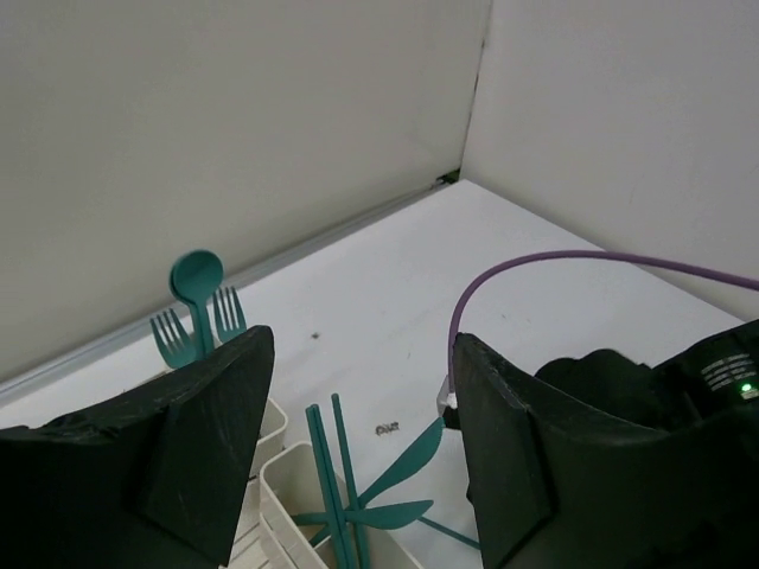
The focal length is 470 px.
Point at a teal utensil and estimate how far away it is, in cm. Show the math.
Position in the image: (228, 308)
Edge pixels: (215, 317), (242, 311)
Apparent span = √((242 - 215)² + (317 - 311)²) = 28 px
Actual span ≈ 2.2 cm
Distance from the camera = focal length × actual span / apparent span = 470 × 2.2 / 28 = 36.9 cm
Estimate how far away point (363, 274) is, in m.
0.74
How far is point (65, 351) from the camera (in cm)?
60.1
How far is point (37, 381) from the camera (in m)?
0.56
